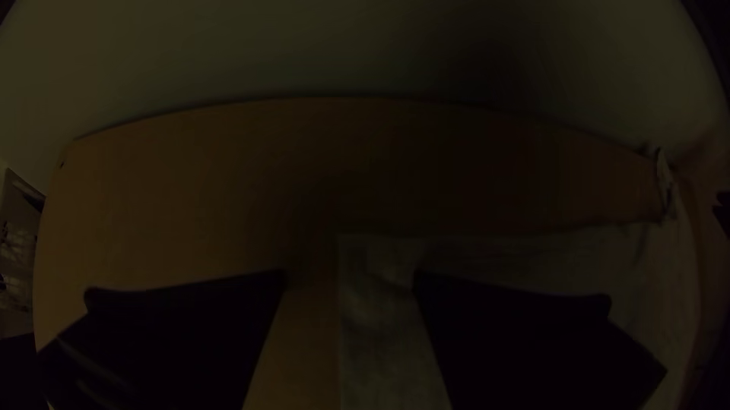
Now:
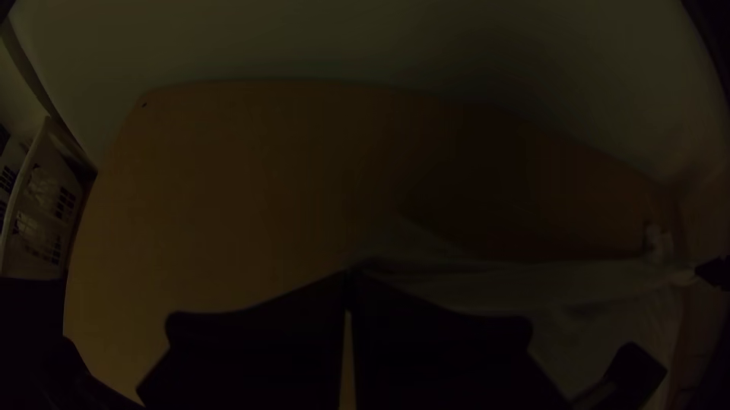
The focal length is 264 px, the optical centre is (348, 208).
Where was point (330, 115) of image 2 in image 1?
[240, 156]
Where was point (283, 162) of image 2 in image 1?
[179, 250]
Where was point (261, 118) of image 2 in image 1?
[155, 177]
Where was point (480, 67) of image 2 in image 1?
[475, 43]
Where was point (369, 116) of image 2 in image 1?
[298, 149]
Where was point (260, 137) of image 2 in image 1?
[153, 209]
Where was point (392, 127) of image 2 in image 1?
[336, 165]
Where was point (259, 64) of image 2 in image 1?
[154, 91]
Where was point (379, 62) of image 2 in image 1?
[312, 54]
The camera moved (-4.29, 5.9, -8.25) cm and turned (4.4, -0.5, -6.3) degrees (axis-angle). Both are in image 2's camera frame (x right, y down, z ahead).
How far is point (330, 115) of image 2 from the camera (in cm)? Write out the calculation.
Match in image 1: (240, 156)
Lens distortion: too large to triangulate
Depth ≈ 22.9 cm
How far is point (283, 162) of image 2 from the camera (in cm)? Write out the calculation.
Match in image 1: (179, 250)
Lens distortion: too large to triangulate
Depth ≈ 20.4 cm
